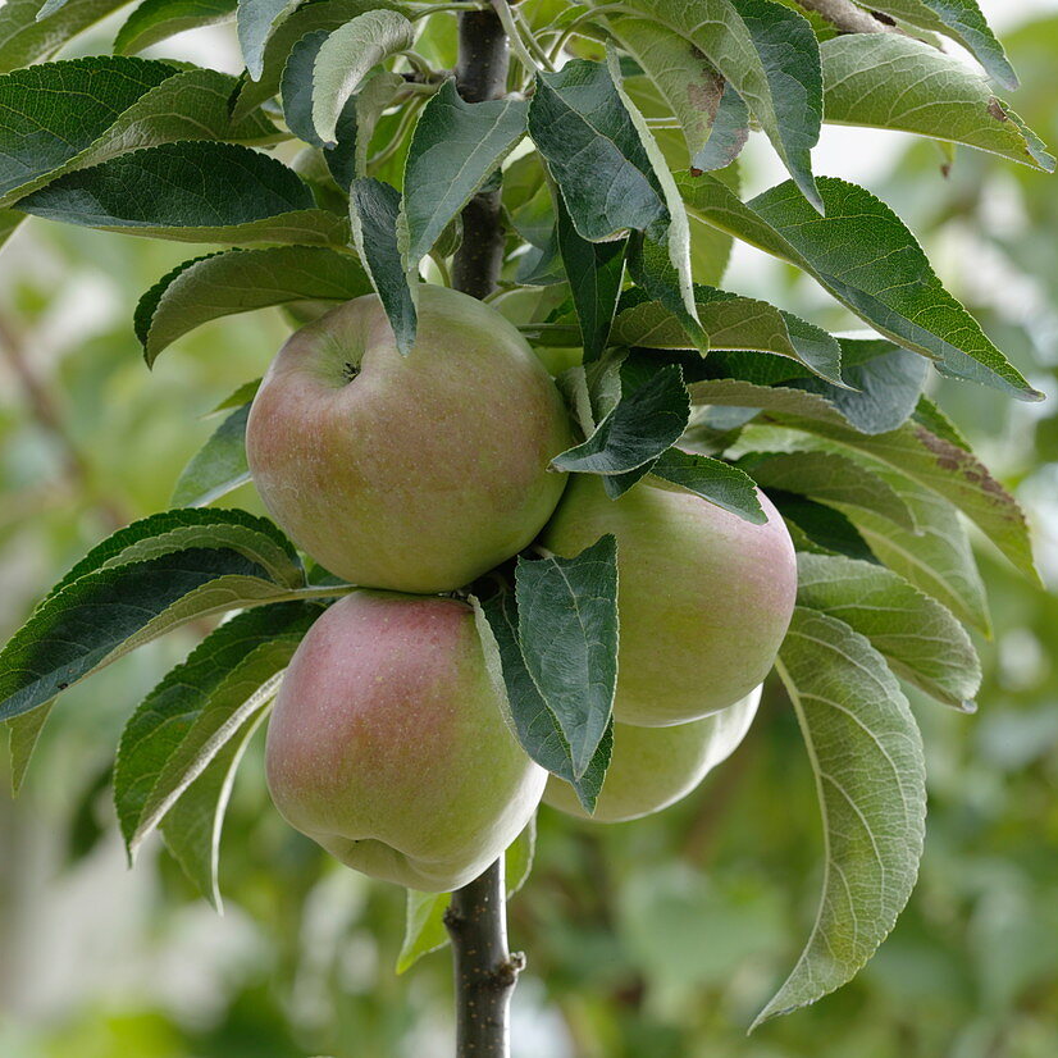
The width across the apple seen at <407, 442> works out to 0.073 metres.
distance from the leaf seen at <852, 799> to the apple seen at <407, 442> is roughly 0.146 metres
